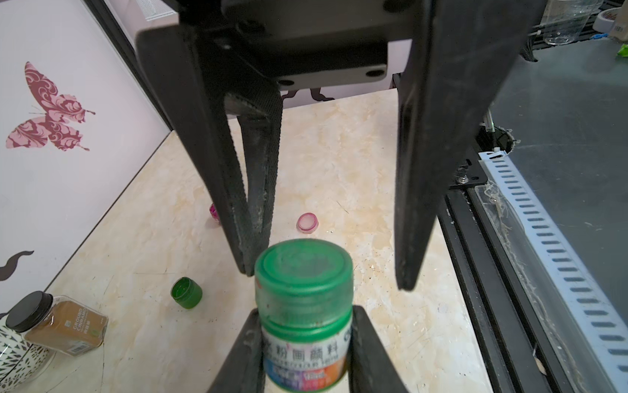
[INFO] the loose green cap located at column 186, row 292 range from camera: 35 centimeters.
[INFO] closest to lens, the point at column 44, row 75 or the pink cap located at column 307, row 223: The pink cap located at column 307, row 223.
[INFO] distance camera to the paint jar located at column 304, row 358: 8 centimeters.
[INFO] lens-to-point at column 512, row 137 distance: 45 centimeters.
